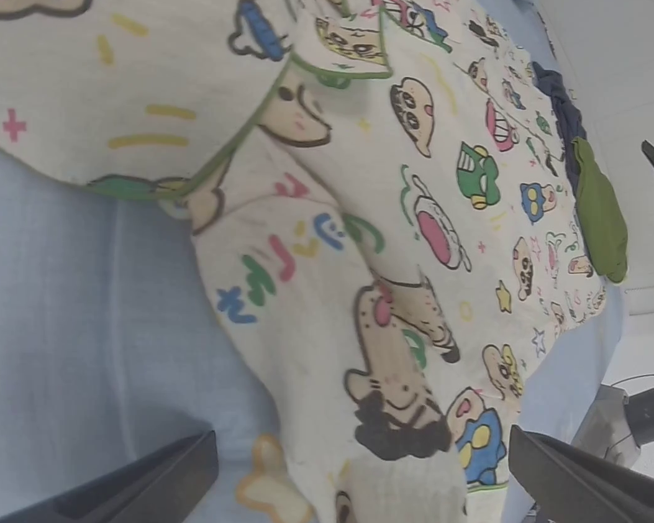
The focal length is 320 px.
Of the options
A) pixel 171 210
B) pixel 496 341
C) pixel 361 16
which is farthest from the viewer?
pixel 496 341

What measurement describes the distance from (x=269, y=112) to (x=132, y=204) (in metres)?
0.046

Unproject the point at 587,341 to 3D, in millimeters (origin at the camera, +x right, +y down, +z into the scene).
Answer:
(370, 113, 363)

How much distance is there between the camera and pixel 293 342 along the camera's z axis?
0.083 meters

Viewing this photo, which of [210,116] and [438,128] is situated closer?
[210,116]

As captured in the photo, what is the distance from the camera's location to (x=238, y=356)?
93 millimetres

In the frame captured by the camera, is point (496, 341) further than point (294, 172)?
Yes

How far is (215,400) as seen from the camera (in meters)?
0.087

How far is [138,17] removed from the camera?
55mm

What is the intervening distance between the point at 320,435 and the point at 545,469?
6.4 centimetres

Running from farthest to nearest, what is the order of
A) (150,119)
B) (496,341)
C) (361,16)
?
(496,341), (361,16), (150,119)

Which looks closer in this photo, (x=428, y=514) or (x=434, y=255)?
(x=428, y=514)

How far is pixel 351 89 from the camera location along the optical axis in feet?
0.476

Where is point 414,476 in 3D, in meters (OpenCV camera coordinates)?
(0.028, 0.073, 0.093)

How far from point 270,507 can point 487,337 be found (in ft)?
0.471

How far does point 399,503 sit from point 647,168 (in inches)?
43.65

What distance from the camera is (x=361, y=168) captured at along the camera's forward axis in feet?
0.454

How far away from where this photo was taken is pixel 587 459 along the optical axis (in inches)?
2.16

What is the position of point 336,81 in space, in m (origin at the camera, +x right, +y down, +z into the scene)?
(0.003, -0.084, 0.139)

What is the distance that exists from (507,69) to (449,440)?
439 millimetres

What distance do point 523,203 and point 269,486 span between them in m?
0.303

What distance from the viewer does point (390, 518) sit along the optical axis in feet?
0.292

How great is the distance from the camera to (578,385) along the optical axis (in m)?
0.306
